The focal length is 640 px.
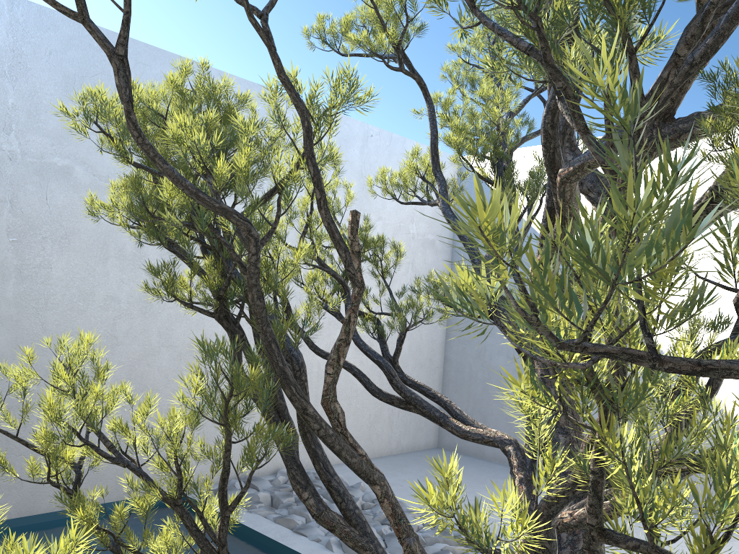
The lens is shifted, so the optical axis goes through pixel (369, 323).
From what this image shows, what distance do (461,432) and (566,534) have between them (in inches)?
15.9

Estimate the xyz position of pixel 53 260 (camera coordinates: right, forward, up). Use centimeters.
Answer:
(-174, 351, 35)

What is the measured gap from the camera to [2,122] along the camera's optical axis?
130 inches

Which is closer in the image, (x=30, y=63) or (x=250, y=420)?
(x=30, y=63)

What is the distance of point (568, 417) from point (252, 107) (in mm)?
1398

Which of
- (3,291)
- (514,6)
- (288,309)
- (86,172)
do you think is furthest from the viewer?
(86,172)

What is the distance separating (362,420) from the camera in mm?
5326

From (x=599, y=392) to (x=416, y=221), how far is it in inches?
209

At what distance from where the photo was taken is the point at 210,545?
1.12 meters

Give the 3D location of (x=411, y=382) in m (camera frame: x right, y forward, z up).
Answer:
(0.14, 2.04, -0.19)

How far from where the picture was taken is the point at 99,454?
1.09m

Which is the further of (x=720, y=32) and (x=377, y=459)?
(x=377, y=459)

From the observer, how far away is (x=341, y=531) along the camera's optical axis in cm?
135

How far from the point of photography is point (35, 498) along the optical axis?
353cm

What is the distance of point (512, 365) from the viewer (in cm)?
552

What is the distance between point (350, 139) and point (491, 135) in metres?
3.14

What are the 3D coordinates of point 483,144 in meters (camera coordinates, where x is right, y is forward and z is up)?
(0.37, 2.09, 0.58)

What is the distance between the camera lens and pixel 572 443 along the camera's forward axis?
177 cm

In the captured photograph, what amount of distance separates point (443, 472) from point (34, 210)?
3501 mm

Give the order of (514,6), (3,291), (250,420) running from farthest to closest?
1. (250,420)
2. (3,291)
3. (514,6)

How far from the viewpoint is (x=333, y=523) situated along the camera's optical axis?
1.34 metres

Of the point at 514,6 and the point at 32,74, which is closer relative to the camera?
the point at 514,6

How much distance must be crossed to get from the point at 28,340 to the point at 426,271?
3370 mm
